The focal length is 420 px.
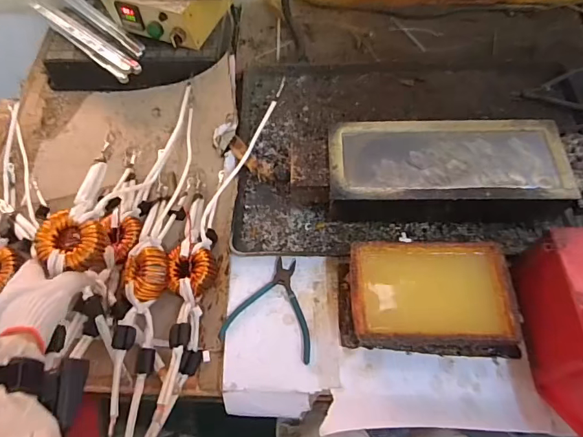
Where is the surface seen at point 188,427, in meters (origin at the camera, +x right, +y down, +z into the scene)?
(-0.298, 0.607, 1.226)

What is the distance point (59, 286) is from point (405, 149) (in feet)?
1.624

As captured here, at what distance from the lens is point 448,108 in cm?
75.2

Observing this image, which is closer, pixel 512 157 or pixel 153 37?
pixel 512 157

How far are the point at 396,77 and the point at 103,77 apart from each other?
1.851ft

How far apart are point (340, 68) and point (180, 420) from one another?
3.450 ft

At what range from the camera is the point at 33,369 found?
1.352 ft

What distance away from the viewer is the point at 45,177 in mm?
750

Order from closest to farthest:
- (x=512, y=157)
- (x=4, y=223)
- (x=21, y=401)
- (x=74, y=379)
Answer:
(x=21, y=401) < (x=74, y=379) < (x=512, y=157) < (x=4, y=223)

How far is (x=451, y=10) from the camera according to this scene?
37.72 inches

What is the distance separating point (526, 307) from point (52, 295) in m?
0.598

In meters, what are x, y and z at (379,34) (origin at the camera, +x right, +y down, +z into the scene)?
(0.184, -0.385, 0.890)

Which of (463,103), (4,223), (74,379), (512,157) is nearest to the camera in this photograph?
(74,379)

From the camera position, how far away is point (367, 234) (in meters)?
0.652

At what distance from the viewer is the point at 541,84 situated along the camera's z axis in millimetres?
785

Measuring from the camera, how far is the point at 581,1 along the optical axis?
3.061 feet

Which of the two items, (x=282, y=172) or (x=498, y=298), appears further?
(x=282, y=172)

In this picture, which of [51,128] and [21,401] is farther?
[51,128]

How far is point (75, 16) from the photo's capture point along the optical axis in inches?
33.97

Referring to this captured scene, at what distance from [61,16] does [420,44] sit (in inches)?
28.84

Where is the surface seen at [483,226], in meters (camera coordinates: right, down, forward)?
(0.298, 0.013, 0.662)

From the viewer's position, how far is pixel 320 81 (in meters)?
0.817

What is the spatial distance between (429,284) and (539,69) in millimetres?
548
